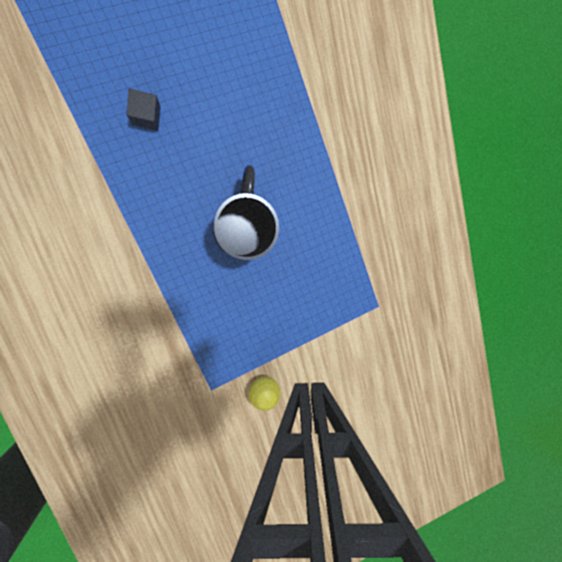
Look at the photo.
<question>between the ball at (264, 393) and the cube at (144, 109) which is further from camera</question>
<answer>The ball</answer>
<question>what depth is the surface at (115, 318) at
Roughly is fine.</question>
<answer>34 centimetres</answer>
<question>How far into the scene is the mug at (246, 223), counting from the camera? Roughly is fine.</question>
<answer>36 centimetres</answer>
